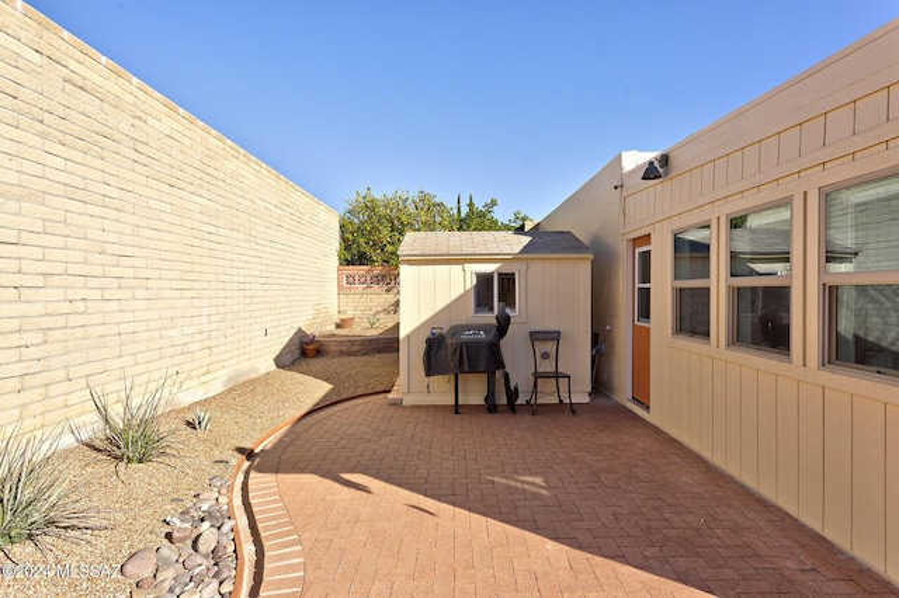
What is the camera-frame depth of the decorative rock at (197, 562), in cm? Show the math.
Edge pixels: (183, 561), (213, 561)
True size across the line of sight ~ 19.9 cm
Size in pixels = 213 - 183 = 30 px
Focal length ~ 400 px
Depth = focal length * true size / size in pixels = 400 * 19.9 / 30 = 265.3 cm
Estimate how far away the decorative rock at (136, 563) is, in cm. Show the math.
Edge pixels: (122, 564), (156, 564)
True size across the line of sight ~ 22.0 cm
Size in pixels = 156 - 122 = 34 px
Depth = focal length * true size / size in pixels = 400 * 22.0 / 34 = 258.8 cm
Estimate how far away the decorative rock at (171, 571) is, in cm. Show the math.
Edge pixels: (155, 578), (182, 567)
True size across the line of sight ~ 18.5 cm
Size in pixels = sqrt((182 - 155)**2 + (578 - 567)**2) = 29 px
Depth = focal length * true size / size in pixels = 400 * 18.5 / 29 = 255.2 cm
